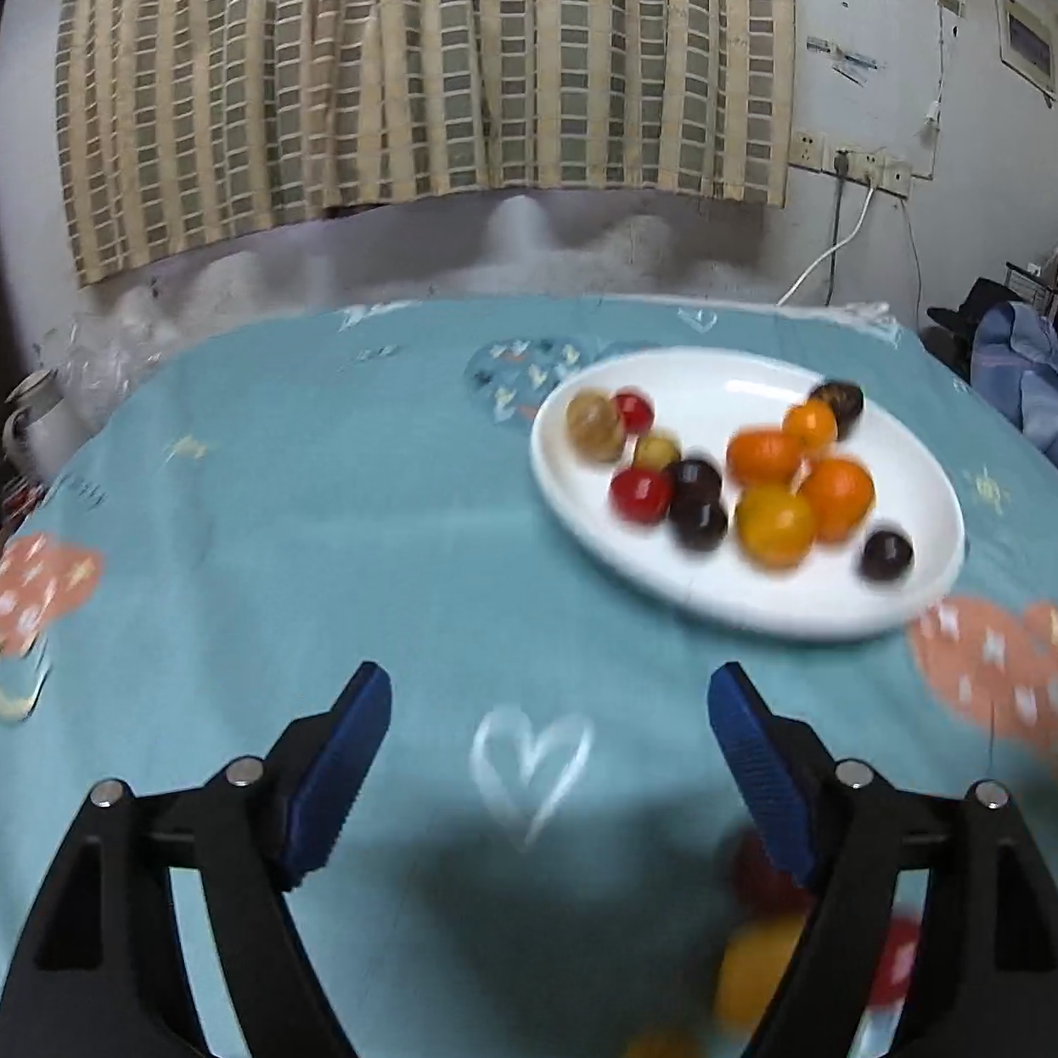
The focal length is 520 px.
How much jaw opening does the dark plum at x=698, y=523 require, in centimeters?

approx. 2.7 cm

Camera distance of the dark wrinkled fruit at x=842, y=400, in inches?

approx. 12.0 in

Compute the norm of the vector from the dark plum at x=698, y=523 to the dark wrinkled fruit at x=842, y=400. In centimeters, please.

approx. 16.8 cm

